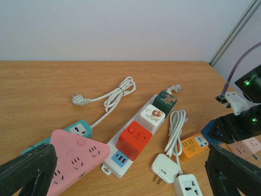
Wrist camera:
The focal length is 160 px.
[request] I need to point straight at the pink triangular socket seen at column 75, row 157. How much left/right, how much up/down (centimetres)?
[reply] left 11.5, then down 18.5
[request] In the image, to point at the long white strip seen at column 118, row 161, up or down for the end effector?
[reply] down
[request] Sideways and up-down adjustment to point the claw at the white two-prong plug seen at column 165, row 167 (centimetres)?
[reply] right 8.8, then down 26.8
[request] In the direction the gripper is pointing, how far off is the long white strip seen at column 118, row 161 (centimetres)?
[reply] 20.0
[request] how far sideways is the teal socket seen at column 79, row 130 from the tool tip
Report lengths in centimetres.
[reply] left 13.2
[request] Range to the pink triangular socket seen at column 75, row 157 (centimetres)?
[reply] 33.0
